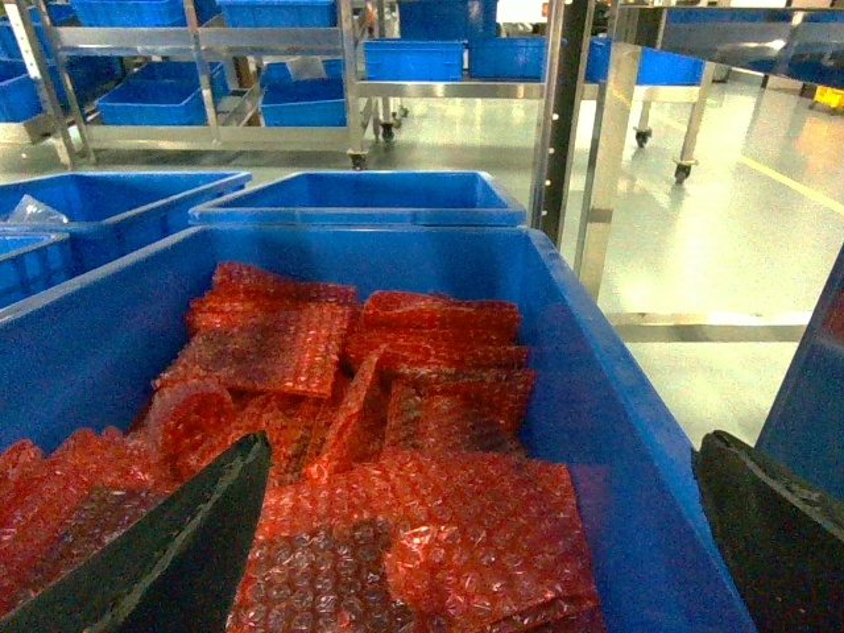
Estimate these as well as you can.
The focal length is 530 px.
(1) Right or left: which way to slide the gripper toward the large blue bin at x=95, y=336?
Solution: left
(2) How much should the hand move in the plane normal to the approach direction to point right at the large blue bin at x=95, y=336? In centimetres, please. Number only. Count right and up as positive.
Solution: -24.2, -11.6
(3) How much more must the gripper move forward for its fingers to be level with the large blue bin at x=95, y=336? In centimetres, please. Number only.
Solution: 22.9
